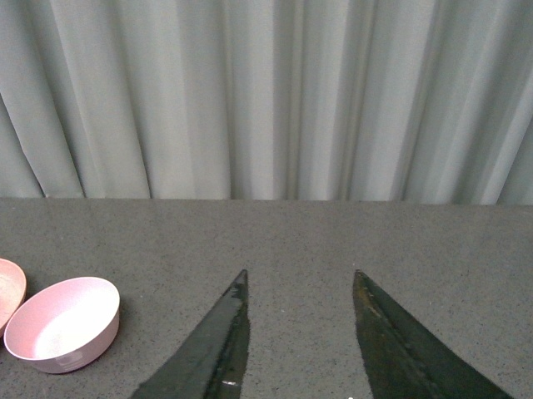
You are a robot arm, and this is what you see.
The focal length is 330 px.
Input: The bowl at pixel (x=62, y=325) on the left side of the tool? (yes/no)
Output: yes
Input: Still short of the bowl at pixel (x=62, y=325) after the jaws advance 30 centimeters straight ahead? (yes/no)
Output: no
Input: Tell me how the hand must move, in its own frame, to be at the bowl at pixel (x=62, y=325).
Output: left: 27.3 centimeters, then down: 27.9 centimeters, then forward: 21.1 centimeters
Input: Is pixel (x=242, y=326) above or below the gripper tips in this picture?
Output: below
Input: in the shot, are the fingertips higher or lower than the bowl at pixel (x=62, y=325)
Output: higher
